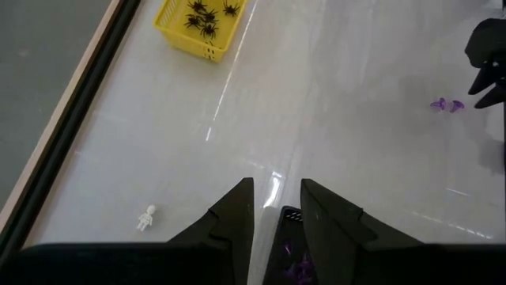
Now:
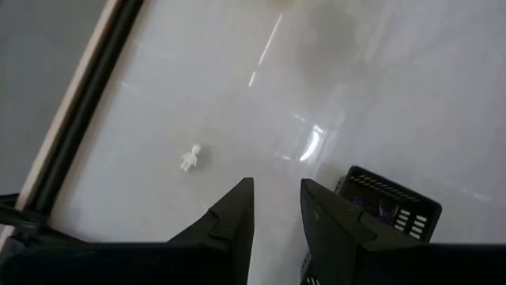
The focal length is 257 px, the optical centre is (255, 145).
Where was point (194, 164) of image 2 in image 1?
[149, 223]
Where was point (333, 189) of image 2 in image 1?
[275, 228]
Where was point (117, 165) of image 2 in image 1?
[74, 234]
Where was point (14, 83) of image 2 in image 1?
out of view
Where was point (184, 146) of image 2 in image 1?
[139, 206]
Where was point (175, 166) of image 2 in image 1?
[131, 227]
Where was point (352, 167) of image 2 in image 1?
[283, 207]
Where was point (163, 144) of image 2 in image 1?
[120, 209]
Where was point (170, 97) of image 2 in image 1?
[125, 166]
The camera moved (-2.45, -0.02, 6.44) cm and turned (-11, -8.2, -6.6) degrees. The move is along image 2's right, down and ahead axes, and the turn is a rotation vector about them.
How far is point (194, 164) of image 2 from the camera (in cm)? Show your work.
In image 1: (149, 223)
Lens distortion: small
Corrected for the turn = (149, 223) rotated by (11, 8.2, 6.6) degrees = (188, 160)
Shift in x = 188 - 194 = -6 px, too small to triangulate
Estimated depth ≈ 31.9 cm
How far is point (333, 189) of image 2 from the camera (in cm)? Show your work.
In image 1: (275, 228)
Lens distortion: small
Corrected for the turn = (275, 228) rotated by (11, 8.2, 6.6) degrees = (304, 181)
Shift in x = 304 - 333 = -29 px
Pixels from centre = 304 - 255 = 49 px
Depth = (focal length * move right - pixels from centre * move ahead) / shift = (257 * (-2.45) - 49 * 6.44) / (-29) = (-629.65 - 315.56) / (-29) = -945.21 / (-29) = 32.6 cm
